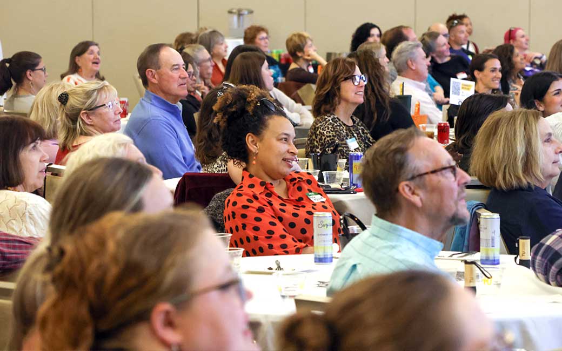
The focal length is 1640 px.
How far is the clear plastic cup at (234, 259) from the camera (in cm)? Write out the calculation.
Opposite edges: (237, 247), (238, 272)
True size ≈ 8.1 cm
Size in the image = √((238 − 237)² + (272 − 247)²) = 25 px
Depth = focal length × true size ÷ size in the image = 1640 × 8.1 ÷ 25 = 531.4 cm
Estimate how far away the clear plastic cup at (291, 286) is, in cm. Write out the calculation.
Opposite edges: (275, 284), (305, 284)
True size ≈ 9.1 cm
Size in the image = 305 − 275 = 30 px
Depth = focal length × true size ÷ size in the image = 1640 × 9.1 ÷ 30 = 497.5 cm
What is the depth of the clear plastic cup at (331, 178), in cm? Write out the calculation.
Opposite edges: (322, 174), (343, 174)
True size ≈ 12.2 cm
Size in the image = 343 − 322 = 21 px
Depth = focal length × true size ÷ size in the image = 1640 × 12.2 ÷ 21 = 952.8 cm
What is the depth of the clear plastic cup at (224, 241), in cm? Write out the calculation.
Opposite edges: (216, 235), (231, 235)
True size ≈ 5.2 cm
Size in the image = 231 − 216 = 15 px
Depth = focal length × true size ÷ size in the image = 1640 × 5.2 ÷ 15 = 568.5 cm
